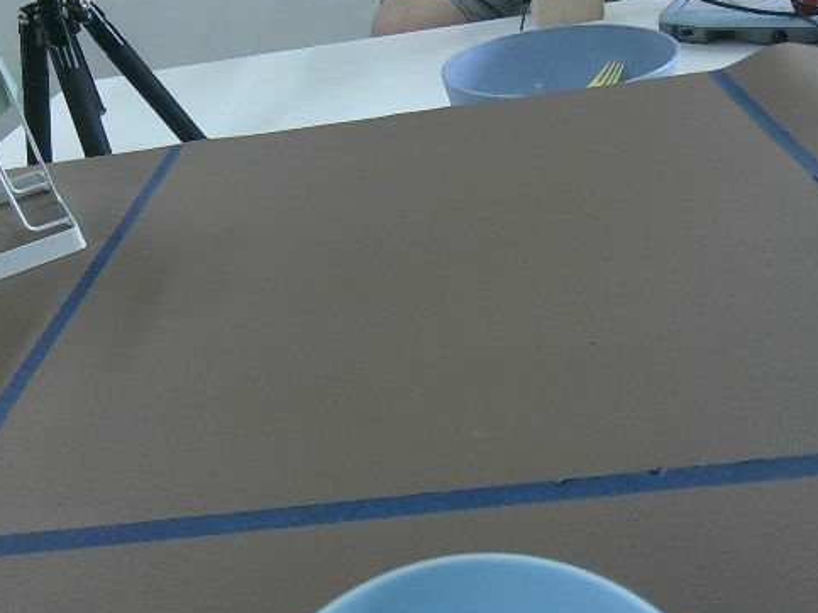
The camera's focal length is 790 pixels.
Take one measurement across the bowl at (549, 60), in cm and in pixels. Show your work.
Actual span ~ 19.6 cm
Edge pixels: (442, 76), (676, 42)
Span in pixels = sqrt((676 - 442)**2 + (76 - 42)**2) = 236 px
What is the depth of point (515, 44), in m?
0.726
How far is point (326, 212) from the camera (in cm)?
46.7
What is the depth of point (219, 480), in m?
0.294
